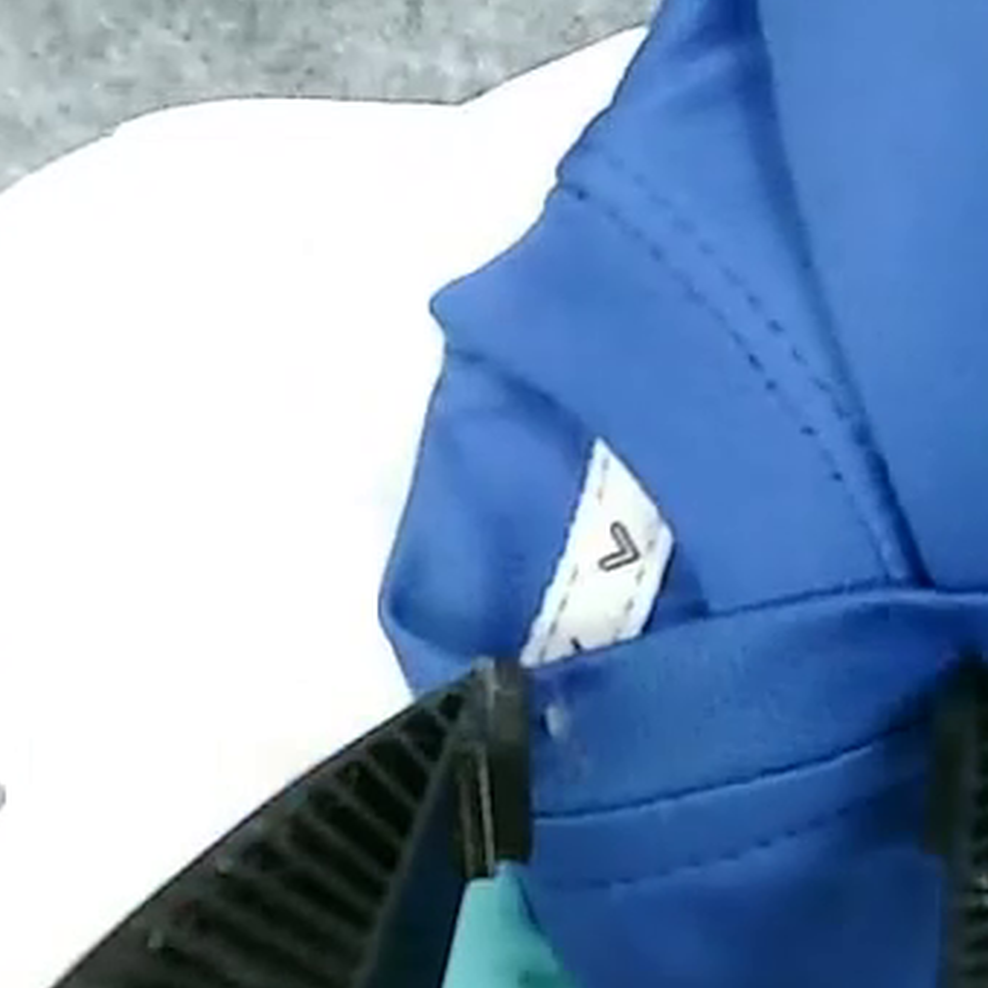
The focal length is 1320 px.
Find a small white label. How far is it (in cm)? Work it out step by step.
Location: (605, 579)
Edges: (563, 553), (659, 586)
Size in the image = √((659 − 563)² + (586 − 553)²) = 102 px
Physical size ≈ 1.1 cm
Depth = focal length × physical size / size in the image = 1320 × 1.1 / 102 = 14.2 cm
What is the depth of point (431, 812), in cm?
10.9
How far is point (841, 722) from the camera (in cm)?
12.8
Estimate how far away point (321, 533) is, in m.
0.16
